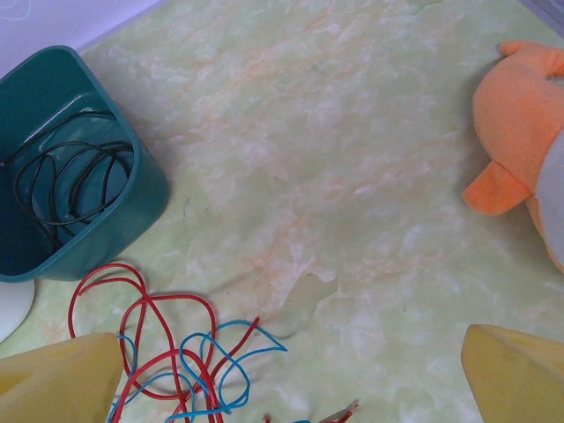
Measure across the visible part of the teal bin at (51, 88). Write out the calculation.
Actual span ≈ 20.7 cm
Edge pixels: (84, 63), (84, 275)
Span in the image = 275 - 63 = 212 px
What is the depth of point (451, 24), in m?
0.320
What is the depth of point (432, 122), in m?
0.291
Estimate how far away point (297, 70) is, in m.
0.348
